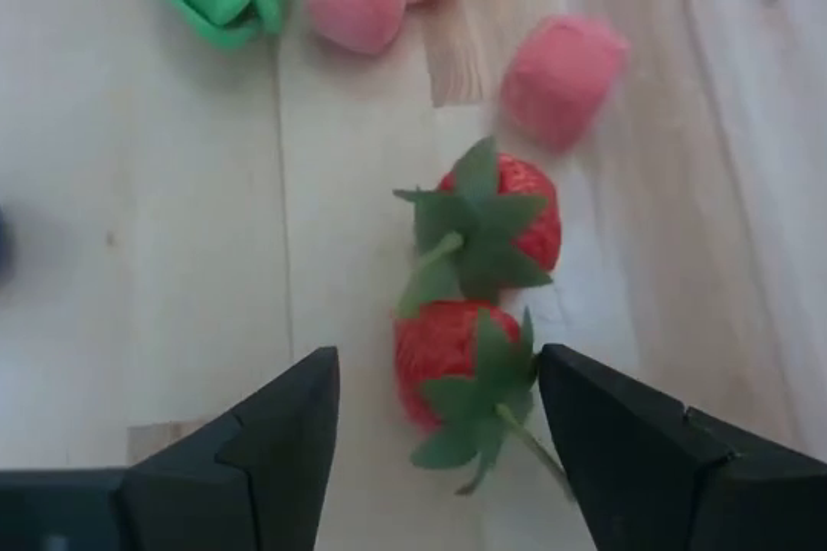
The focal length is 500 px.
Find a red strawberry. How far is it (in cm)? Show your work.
Location: (438, 334)
Opposite edges: (400, 392), (483, 302)
Size in the image = sqrt((483 - 400)^2 + (392 - 302)^2) = 122 px
True size: about 2.7 cm
Distance from the camera = focal length * true size / size in the image = 500 * 2.7 / 122 = 11.1 cm
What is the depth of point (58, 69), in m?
0.149
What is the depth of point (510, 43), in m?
0.145
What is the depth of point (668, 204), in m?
0.133
